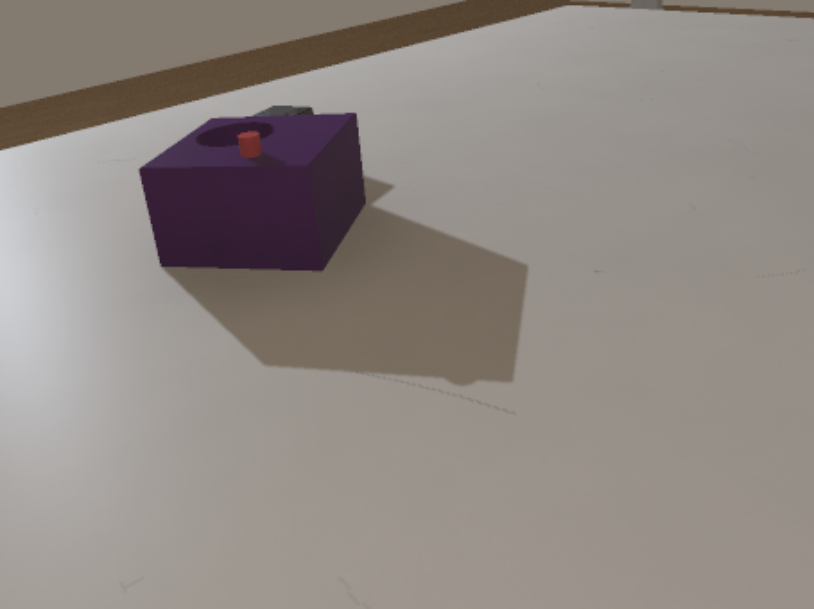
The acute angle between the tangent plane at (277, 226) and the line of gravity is 0°.
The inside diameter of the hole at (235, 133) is 3.2 cm.
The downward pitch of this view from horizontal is 29°.
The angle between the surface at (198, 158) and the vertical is 89°.
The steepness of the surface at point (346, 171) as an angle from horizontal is 90°.
